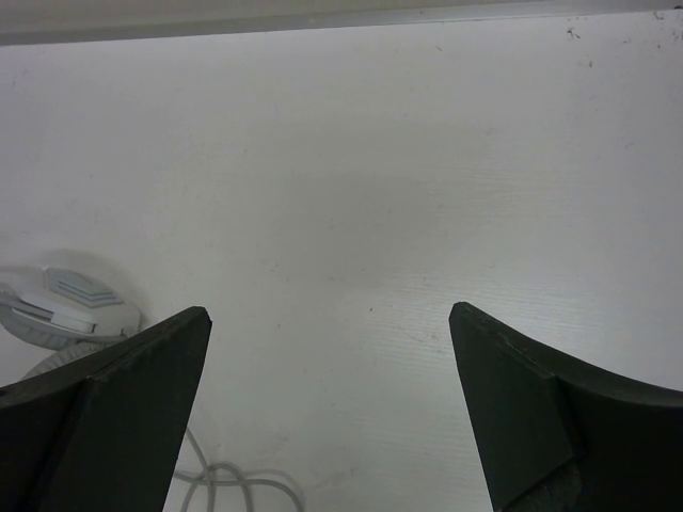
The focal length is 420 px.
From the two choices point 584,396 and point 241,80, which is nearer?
point 584,396

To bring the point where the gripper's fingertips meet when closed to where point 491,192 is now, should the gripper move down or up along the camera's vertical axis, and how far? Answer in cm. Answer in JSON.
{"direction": "up", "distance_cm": 8.1}

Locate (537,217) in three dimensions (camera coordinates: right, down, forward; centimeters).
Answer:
(17.3, -3.8, 37.6)

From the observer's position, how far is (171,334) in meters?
0.117

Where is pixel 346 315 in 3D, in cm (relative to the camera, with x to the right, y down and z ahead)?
(0.2, 5.1, 38.2)

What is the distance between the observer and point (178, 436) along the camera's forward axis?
121 millimetres

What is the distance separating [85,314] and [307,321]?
190 mm

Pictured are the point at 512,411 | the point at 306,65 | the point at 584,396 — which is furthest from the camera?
the point at 306,65

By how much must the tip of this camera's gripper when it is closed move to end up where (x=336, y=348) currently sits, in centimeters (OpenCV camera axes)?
(-0.1, 6.0, 22.6)

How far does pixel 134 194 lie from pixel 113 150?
0.072 metres

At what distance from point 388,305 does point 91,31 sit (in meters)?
0.552

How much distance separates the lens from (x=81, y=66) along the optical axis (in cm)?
54.5

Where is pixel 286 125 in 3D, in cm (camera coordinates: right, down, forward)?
(-6.2, -14.5, 45.5)

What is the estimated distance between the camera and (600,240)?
14.18 inches

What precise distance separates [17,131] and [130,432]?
0.606 meters

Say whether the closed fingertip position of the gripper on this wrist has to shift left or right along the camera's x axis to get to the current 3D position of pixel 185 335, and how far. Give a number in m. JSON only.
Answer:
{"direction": "left", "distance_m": 0.043}

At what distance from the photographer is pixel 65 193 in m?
0.487

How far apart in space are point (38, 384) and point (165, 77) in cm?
52.0

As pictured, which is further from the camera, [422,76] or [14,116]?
[14,116]

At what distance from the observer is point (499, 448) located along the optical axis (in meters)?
0.104

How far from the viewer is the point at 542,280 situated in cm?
35.9

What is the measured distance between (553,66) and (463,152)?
12.9 centimetres

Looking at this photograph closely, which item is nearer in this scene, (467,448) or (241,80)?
(467,448)

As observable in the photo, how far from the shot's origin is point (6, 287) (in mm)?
355

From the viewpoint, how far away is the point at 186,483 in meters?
0.366

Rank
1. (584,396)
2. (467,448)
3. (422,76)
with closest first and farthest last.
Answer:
(584,396), (467,448), (422,76)

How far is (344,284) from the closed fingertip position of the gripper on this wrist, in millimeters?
242
